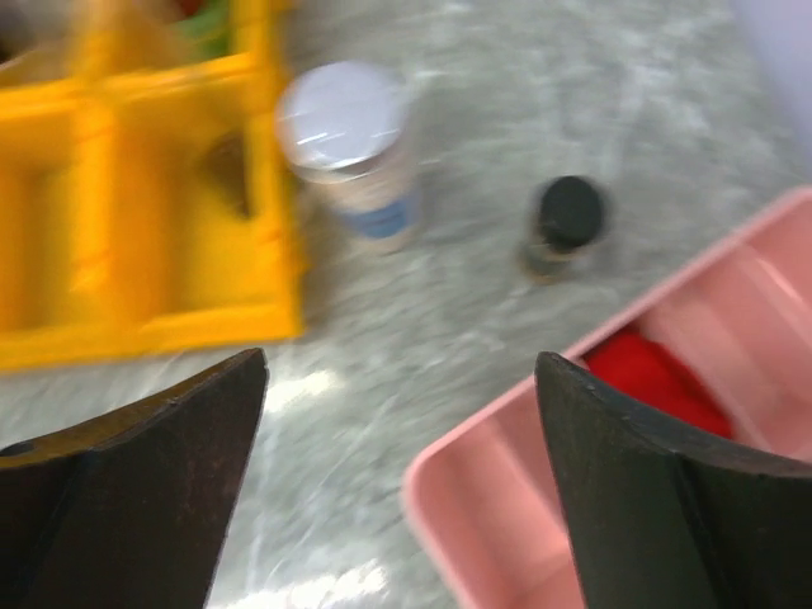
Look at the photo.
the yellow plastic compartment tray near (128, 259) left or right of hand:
Left
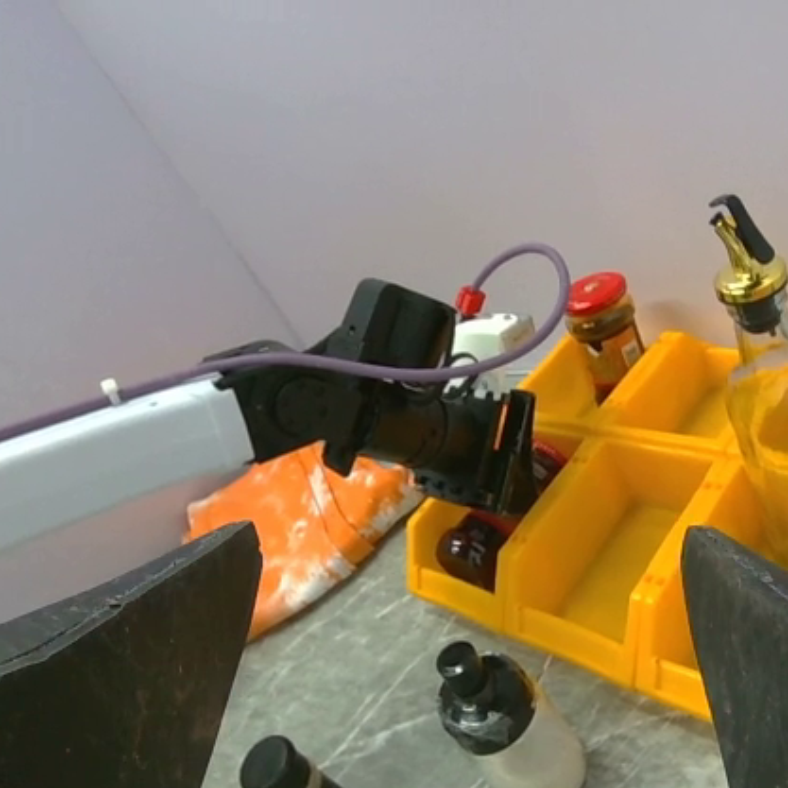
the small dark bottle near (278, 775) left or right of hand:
Left
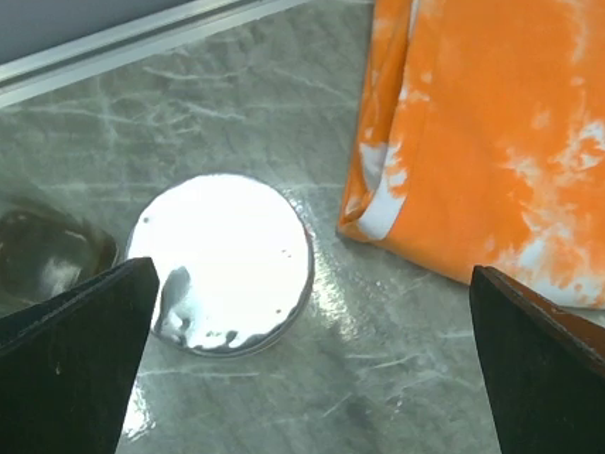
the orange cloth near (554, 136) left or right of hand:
Right
